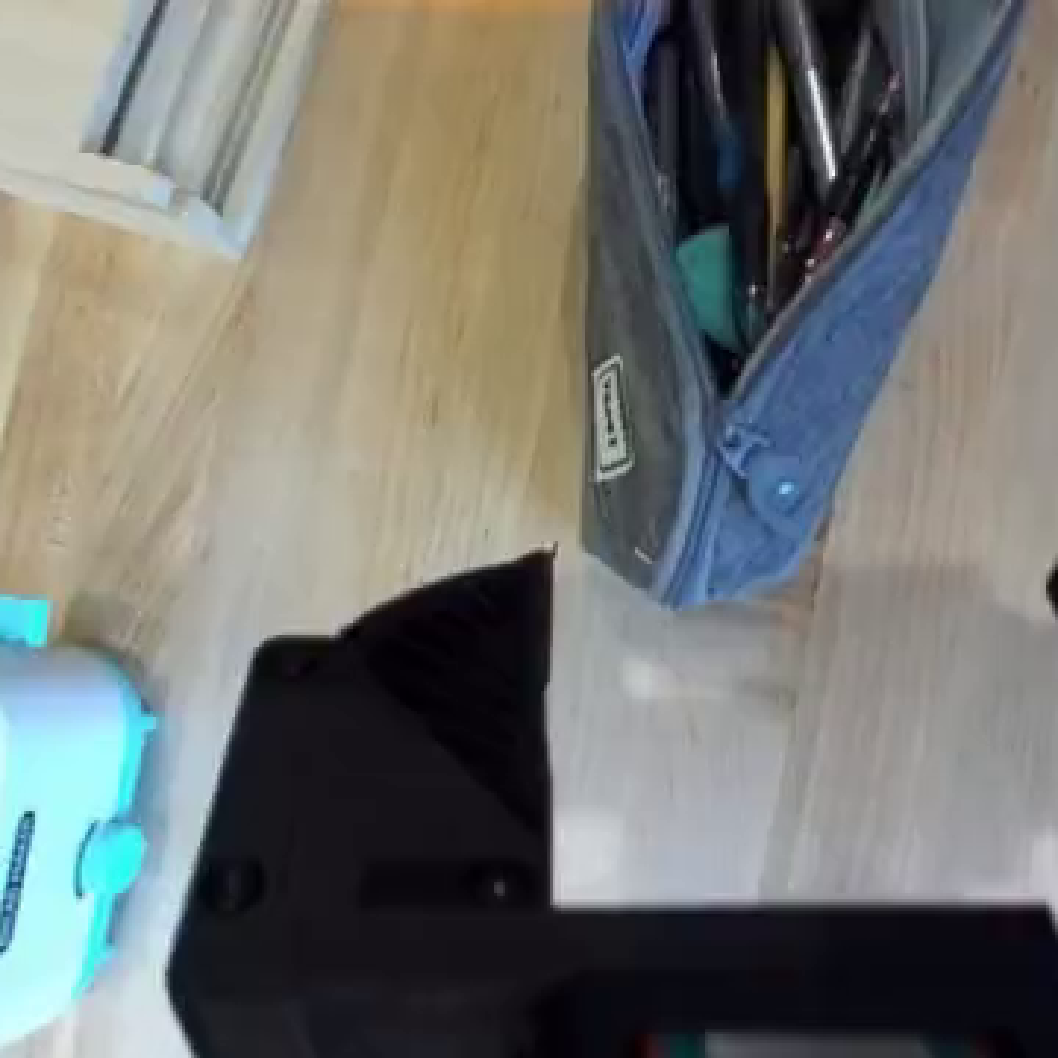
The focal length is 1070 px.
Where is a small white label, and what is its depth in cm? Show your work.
Position in the image: (606, 380)
Edge pixels: (610, 360), (614, 477)
Apparent size = √((614 − 610)² + (477 − 360)²) = 117 px
Actual size ≈ 3.6 cm
Distance = focal length × actual size / apparent size = 1070 × 3.6 / 117 = 32.9 cm
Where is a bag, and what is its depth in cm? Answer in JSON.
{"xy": [718, 459], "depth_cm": 29.5}
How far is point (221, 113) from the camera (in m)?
0.407
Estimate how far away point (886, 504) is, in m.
0.363
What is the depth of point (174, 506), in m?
0.413
